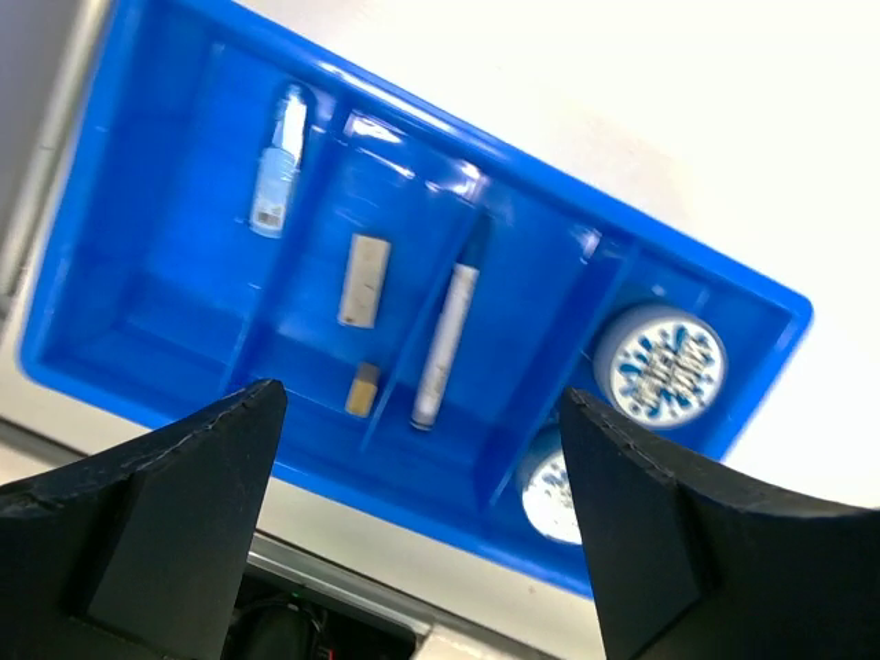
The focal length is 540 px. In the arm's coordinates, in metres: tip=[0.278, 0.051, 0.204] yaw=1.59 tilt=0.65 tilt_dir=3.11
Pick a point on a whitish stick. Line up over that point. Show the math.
Whitish stick: pixel (278, 165)
Going straight down, the gripper lands at: (419, 289)
Offset right in the image ~ -0.079 m
Offset up in the image ~ 0.072 m
Image right, in the arm's axes = (cos(yaw), sin(yaw)) = (cos(1.59), sin(1.59)) = (-0.019, 1.000)
Image up, in the arm's axes = (-sin(yaw), cos(yaw)) = (-1.000, -0.019)
Move = offset right * image right + offset up * image up = -0.079 * (-0.019, 1.000) + 0.072 * (-1.000, -0.019) = (-0.070, -0.080) m
Target = tip + move = (0.278, 0.051) + (-0.070, -0.080) = (0.208, -0.029) m
Distance to move = sqrt((-0.070)**2 + (-0.080)**2) = 0.106 m
Lined up already (within 0.02 m)? 0.106 >= 0.02, so no
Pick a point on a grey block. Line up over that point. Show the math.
Grey block: pixel (365, 279)
Going straight down, the gripper lands at: (419, 289)
Offset right in the image ~ -0.032 m
Offset up in the image ~ 0.008 m
Image right, in the arm's axes = (cos(yaw), sin(yaw)) = (cos(1.59), sin(1.59)) = (-0.019, 1.000)
Image up, in the arm's axes = (-sin(yaw), cos(yaw)) = (-1.000, -0.019)
Move = offset right * image right + offset up * image up = -0.032 * (-0.019, 1.000) + 0.008 * (-1.000, -0.019) = (-0.007, -0.032) m
Target = tip + move = (0.278, 0.051) + (-0.007, -0.032) = (0.271, 0.019) m
Distance to move = sqrt((-0.007)**2 + (-0.032)**2) = 0.033 m
Lined up already (within 0.02 m)? 0.033 >= 0.02, so no
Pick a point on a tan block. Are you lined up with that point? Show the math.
Tan block: pixel (362, 389)
Going straight down, the gripper lands at: (419, 289)
Offset right in the image ~ -0.034 m
Offset up in the image ~ -0.056 m
Image right, in the arm's axes = (cos(yaw), sin(yaw)) = (cos(1.59), sin(1.59)) = (-0.019, 1.000)
Image up, in the arm's axes = (-sin(yaw), cos(yaw)) = (-1.000, -0.019)
Move = offset right * image right + offset up * image up = -0.034 * (-0.019, 1.000) + (-0.056) * (-1.000, -0.019) = (0.057, -0.033) m
Target = tip + move = (0.278, 0.051) + (0.057, -0.033) = (0.335, 0.018) m
Distance to move = sqrt(0.057**2 + (-0.033)**2) = 0.066 m
Lined up (within 0.02 m)? 0.066 >= 0.02, so no
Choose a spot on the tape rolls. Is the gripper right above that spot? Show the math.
Tape rolls: pixel (660, 360)
Going straight down, the gripper lands at: (419, 289)
Offset right in the image ~ 0.124 m
Offset up in the image ~ -0.025 m
Image right, in the arm's axes = (cos(yaw), sin(yaw)) = (cos(1.59), sin(1.59)) = (-0.019, 1.000)
Image up, in the arm's axes = (-sin(yaw), cos(yaw)) = (-1.000, -0.019)
Move = offset right * image right + offset up * image up = 0.124 * (-0.019, 1.000) + (-0.025) * (-1.000, -0.019) = (0.023, 0.124) m
Target = tip + move = (0.278, 0.051) + (0.023, 0.124) = (0.301, 0.175) m
Distance to move = sqrt(0.023**2 + 0.124**2) = 0.126 m
Lined up (within 0.02 m)? 0.126 >= 0.02, so no
